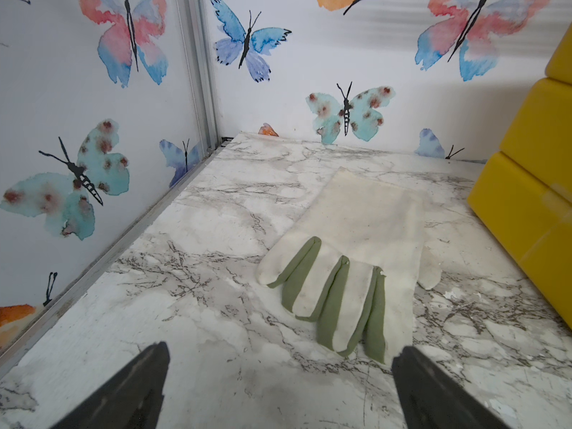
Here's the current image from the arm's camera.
Along the gripper's pointing direction, the yellow drawer at x=560, y=140 lies ahead of the fingertips by 16 centimeters.
Centering the claw on the yellow drawer at x=560, y=140 means moving it 25 centimeters to the right and 5 centimeters up.
